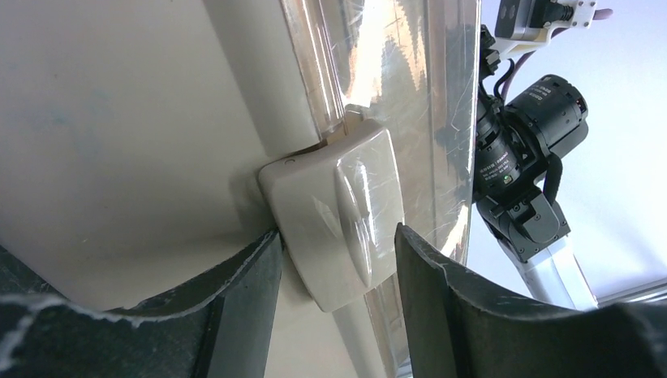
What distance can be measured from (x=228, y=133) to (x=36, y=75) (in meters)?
0.052

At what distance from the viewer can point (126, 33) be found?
98 mm

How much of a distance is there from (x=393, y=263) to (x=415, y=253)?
0.219ft

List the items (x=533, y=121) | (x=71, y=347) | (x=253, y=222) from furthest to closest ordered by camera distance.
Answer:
(x=533, y=121) > (x=253, y=222) > (x=71, y=347)

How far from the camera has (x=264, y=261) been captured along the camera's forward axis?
11.1 cm

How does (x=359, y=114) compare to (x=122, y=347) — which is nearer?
(x=122, y=347)

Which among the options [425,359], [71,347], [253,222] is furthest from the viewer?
[253,222]

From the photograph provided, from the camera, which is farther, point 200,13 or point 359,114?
point 359,114

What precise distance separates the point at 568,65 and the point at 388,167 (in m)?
0.649

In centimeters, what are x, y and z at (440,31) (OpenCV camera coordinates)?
(4.8, -7.1, 15.7)

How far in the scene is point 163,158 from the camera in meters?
0.119

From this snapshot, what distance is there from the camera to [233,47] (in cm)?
10.8

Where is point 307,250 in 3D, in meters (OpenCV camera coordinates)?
(-0.011, 0.026, 0.147)

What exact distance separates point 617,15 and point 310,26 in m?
0.726

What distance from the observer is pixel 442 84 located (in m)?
0.172

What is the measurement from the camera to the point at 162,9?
98 millimetres

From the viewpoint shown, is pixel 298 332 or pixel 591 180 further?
pixel 591 180

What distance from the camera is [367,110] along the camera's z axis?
150 millimetres

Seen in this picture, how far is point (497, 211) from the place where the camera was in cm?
34.3

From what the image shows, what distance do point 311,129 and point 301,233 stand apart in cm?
4.1

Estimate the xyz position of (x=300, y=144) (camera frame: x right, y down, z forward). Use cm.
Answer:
(-1.2, -1.7, 13.2)

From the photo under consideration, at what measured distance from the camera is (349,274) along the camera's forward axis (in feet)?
0.535
